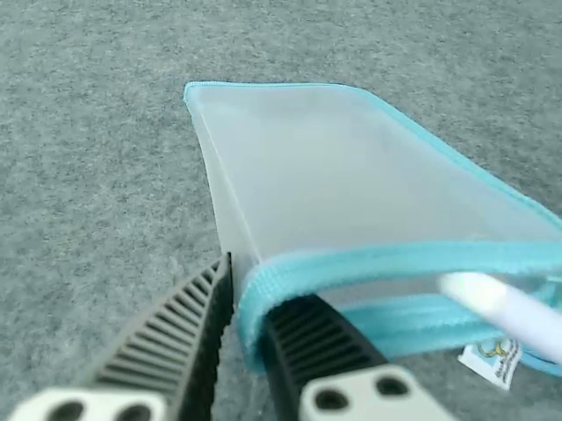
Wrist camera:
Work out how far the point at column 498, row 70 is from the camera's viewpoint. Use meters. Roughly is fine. Close to 0.32 m.
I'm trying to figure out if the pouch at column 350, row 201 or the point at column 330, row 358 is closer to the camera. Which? The point at column 330, row 358 sits closer.
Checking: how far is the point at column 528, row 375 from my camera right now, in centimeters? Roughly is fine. I'd estimate 19 cm.
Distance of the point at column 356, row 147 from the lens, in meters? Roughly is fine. Depth: 0.23 m.
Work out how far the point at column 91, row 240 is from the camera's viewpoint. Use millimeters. 210 mm or so.
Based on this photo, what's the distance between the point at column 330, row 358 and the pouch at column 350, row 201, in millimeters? Close to 115 mm.
